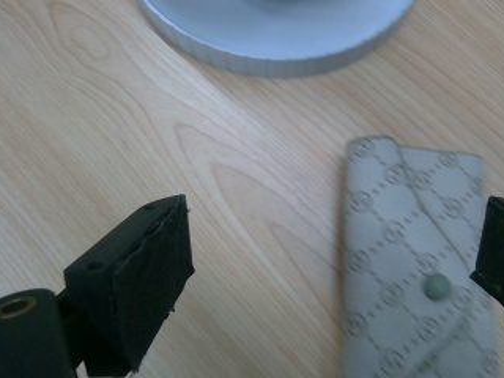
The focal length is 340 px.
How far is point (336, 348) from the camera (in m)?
0.147
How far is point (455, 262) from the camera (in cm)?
13.5
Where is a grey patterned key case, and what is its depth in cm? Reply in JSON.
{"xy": [415, 266], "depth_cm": 13.4}
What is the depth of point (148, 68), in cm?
17.4
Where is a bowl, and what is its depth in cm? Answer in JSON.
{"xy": [277, 40], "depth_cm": 16.8}
